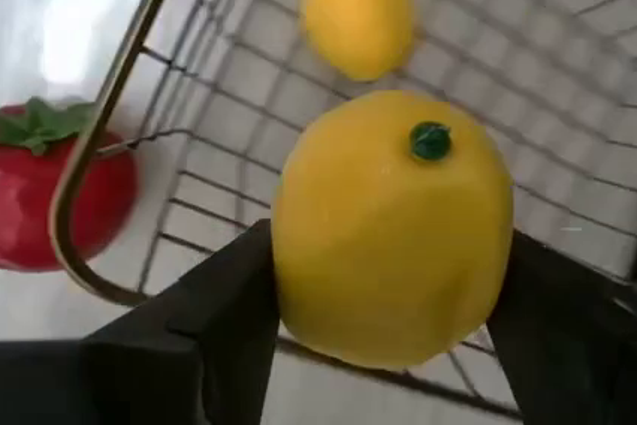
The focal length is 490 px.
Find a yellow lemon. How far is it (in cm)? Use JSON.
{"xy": [358, 0], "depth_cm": 19.8}
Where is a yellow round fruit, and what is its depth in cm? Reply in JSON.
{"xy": [391, 229], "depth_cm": 7.6}
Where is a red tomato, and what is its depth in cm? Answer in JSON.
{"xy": [32, 183], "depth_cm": 16.7}
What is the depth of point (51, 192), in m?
0.170
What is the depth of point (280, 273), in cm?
8.6
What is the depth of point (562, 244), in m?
0.305
